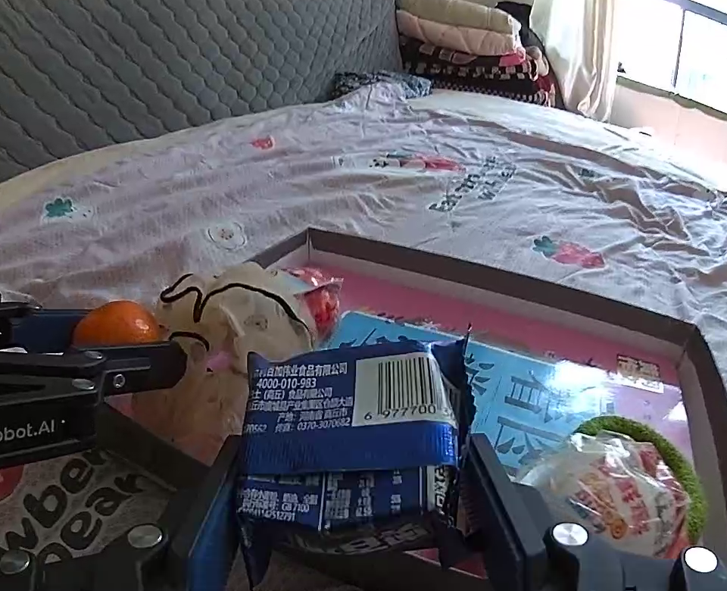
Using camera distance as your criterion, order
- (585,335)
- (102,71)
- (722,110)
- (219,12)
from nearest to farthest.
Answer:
1. (585,335)
2. (102,71)
3. (219,12)
4. (722,110)

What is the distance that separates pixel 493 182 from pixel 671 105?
2469mm

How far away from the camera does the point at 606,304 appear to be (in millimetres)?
287

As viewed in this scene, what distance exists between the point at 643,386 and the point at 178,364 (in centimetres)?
25.6

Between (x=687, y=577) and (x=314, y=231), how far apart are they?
0.339 m

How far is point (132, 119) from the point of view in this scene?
746 millimetres

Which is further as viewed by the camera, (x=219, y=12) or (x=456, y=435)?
(x=219, y=12)

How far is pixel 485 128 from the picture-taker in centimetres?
86.9

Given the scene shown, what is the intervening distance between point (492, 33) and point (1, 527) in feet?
6.561

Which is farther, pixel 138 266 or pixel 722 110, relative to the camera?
pixel 722 110

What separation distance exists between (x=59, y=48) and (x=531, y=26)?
2423 mm

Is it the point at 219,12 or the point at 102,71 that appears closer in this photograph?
the point at 102,71

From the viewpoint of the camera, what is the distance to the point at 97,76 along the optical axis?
65.4cm

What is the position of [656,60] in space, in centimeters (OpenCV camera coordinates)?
(206.8, -170.5, 250.7)

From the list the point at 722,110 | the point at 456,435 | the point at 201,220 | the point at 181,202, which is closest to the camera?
the point at 456,435

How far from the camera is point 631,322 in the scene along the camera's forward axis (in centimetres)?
28.0

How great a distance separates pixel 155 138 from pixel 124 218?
0.437 metres

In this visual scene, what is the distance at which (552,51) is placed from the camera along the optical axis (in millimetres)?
2129

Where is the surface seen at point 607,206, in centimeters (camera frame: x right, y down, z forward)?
(32.3, -12.2, 55.0)

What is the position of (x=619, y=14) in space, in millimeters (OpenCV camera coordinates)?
(1398, -1575, 1932)

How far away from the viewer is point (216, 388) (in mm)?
170

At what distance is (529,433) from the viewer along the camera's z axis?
212mm

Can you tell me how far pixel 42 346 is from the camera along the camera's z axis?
16.3 cm
